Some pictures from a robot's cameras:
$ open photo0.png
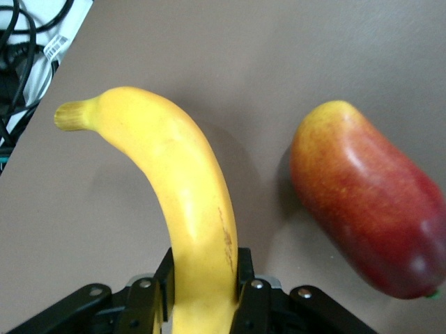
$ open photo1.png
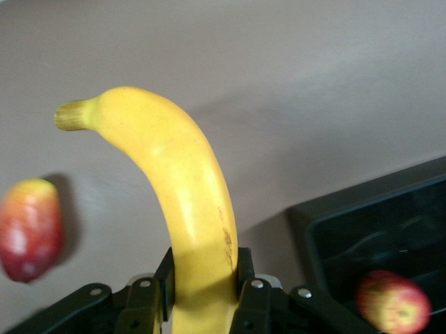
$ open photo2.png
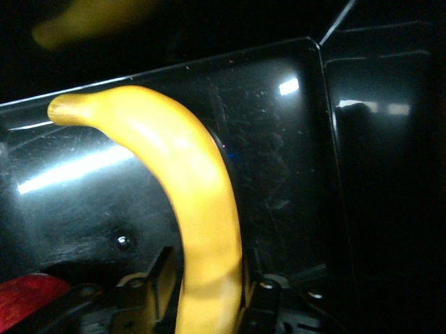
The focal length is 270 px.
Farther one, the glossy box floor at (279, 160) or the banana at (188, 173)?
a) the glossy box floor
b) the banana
a) the glossy box floor
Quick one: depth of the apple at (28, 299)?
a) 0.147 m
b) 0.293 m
a) 0.147 m
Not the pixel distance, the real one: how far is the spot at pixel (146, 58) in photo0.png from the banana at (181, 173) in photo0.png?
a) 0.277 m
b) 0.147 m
b) 0.147 m
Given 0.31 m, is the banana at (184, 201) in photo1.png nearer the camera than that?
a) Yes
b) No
a) Yes
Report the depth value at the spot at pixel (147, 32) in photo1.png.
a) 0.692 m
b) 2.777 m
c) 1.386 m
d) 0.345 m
d) 0.345 m
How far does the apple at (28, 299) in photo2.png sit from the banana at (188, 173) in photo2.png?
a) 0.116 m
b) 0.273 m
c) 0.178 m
a) 0.116 m
